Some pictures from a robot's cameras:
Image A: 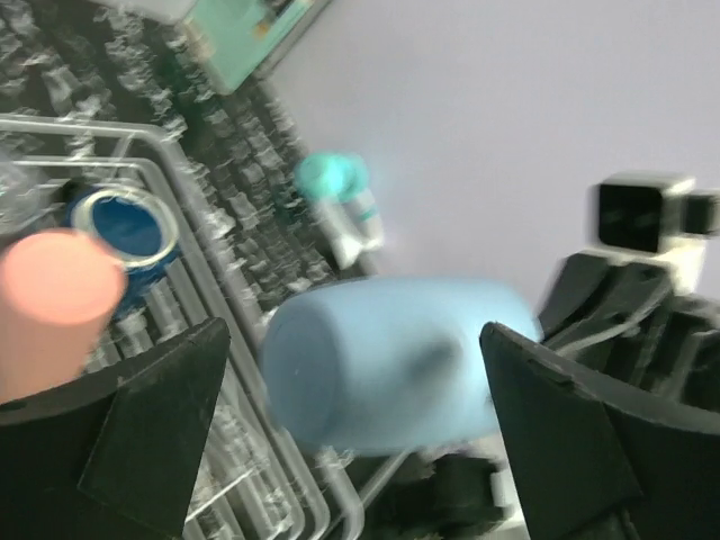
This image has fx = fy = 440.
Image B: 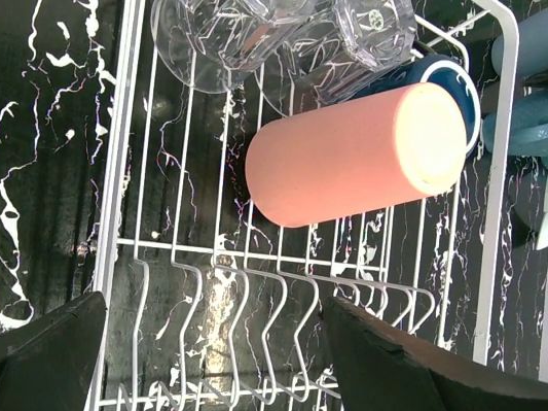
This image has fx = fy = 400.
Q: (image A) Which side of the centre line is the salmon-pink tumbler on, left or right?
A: Left
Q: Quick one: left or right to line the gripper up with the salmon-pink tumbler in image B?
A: Right
